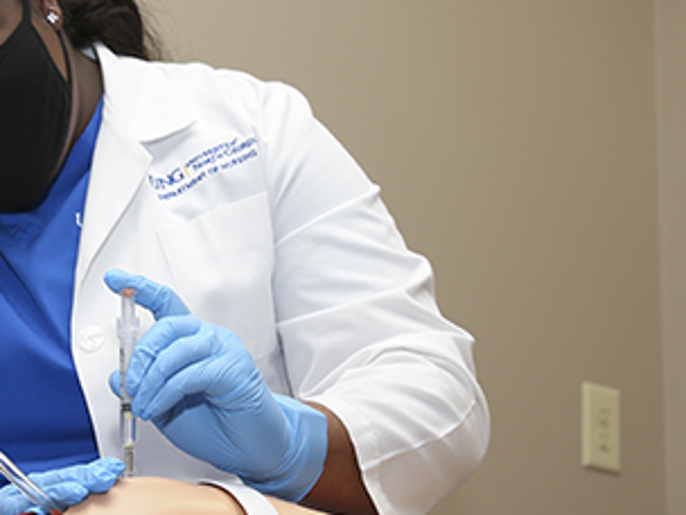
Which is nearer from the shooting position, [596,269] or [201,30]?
[201,30]

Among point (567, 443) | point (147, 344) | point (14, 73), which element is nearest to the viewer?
point (147, 344)

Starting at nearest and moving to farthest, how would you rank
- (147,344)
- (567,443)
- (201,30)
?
1. (147,344)
2. (201,30)
3. (567,443)

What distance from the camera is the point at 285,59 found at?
1999 mm

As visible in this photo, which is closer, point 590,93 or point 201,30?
point 201,30

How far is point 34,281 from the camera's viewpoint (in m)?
1.22

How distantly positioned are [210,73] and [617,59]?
1357mm

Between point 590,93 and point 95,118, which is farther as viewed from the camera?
point 590,93

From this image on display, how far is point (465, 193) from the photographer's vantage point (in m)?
2.21

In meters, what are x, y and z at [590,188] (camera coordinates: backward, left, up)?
(-2.44, -0.48, 0.13)

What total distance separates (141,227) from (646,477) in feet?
4.90

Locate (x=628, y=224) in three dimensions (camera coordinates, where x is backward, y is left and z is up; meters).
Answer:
(-2.50, -0.57, 0.06)

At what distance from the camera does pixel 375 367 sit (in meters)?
1.16

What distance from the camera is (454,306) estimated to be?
214 cm

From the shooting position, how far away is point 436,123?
219cm

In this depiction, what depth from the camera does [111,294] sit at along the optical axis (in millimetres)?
1190

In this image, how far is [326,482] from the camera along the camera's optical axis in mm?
1061

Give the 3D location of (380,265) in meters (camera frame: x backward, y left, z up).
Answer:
(-1.26, -0.04, -0.01)

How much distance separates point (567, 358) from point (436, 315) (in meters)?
1.12

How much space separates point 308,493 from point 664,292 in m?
1.63

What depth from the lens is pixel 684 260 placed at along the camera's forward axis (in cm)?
252

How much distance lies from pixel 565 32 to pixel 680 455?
86cm

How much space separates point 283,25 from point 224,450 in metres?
1.14
